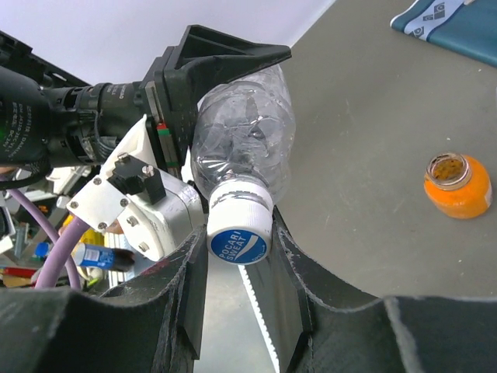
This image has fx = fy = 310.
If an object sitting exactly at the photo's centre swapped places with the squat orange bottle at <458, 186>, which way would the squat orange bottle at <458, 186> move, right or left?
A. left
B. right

A.

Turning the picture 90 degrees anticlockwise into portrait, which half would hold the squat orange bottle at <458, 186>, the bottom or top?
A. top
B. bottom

A.

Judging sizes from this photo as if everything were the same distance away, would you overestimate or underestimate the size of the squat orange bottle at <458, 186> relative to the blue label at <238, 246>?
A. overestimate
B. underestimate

B.

